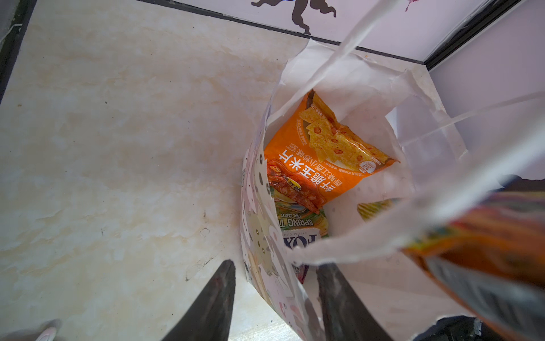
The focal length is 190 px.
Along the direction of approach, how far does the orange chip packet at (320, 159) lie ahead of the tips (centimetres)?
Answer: It's 15.9 cm.
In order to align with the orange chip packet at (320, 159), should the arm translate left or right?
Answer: The answer is right.
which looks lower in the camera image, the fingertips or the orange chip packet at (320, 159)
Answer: In the camera image, the fingertips appear lower than the orange chip packet at (320, 159).
